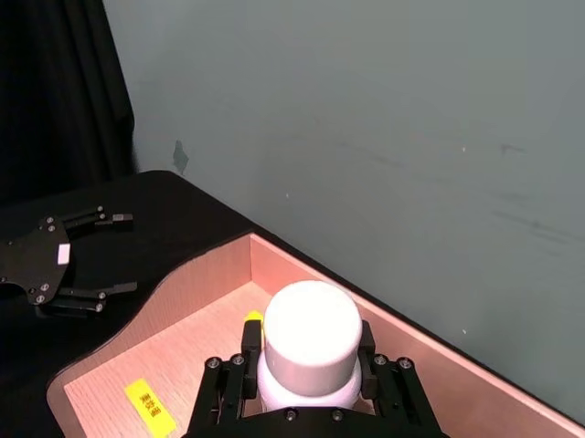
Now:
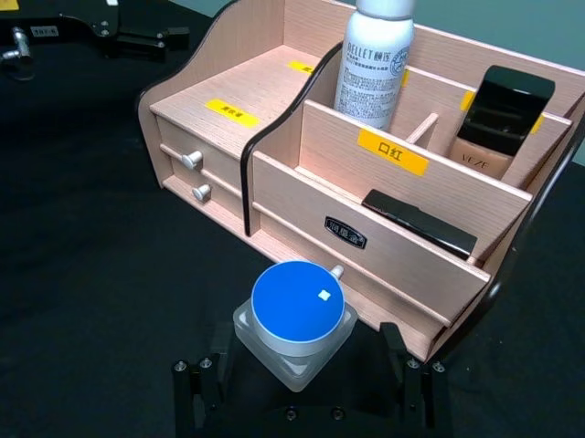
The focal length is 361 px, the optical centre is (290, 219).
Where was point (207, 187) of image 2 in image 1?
out of view
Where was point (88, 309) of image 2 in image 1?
out of view
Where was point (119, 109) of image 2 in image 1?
[88, 322]
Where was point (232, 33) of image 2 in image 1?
[181, 289]
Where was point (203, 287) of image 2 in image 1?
out of view
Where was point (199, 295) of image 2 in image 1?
out of view
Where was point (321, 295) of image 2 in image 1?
out of view
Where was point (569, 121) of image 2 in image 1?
out of view
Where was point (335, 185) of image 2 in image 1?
out of view
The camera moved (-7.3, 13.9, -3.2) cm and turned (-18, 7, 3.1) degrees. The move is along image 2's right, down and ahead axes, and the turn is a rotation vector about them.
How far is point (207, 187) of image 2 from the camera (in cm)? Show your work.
Match in image 1: out of view, so can't triangulate
Estimated depth ≈ 30.9 cm
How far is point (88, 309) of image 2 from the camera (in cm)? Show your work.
Match in image 1: out of view, so can't triangulate
Estimated depth ≈ 25.7 cm
